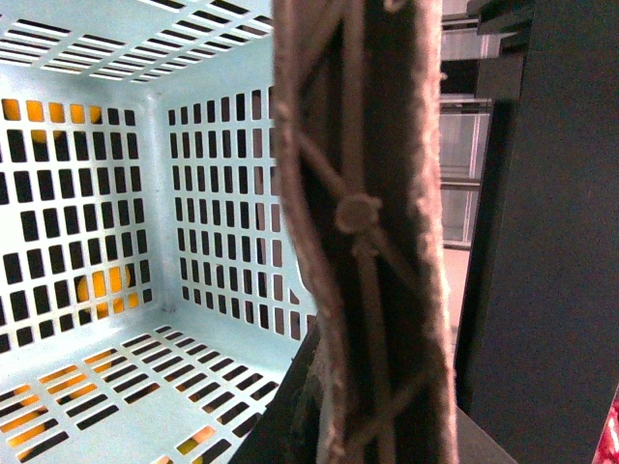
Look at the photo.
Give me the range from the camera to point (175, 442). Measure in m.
0.230 meters

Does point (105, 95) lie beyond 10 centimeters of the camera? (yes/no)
Yes

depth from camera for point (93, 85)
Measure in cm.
28.2 centimeters

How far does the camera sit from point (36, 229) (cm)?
27.3 centimeters

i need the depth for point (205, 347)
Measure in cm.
31.7 centimeters

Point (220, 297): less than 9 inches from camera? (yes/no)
No

